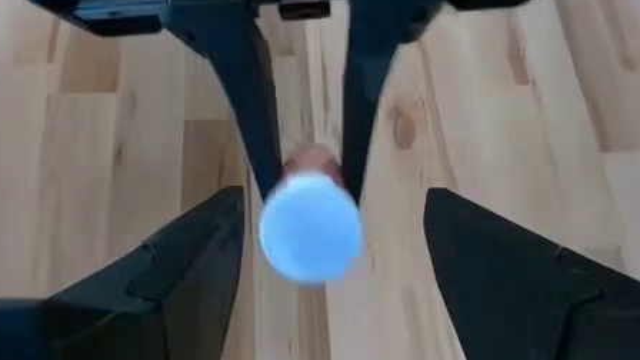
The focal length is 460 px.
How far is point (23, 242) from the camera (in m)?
0.27
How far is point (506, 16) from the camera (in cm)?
38.2
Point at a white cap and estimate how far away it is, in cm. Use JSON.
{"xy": [309, 217], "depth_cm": 11.5}
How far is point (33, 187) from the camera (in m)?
0.28
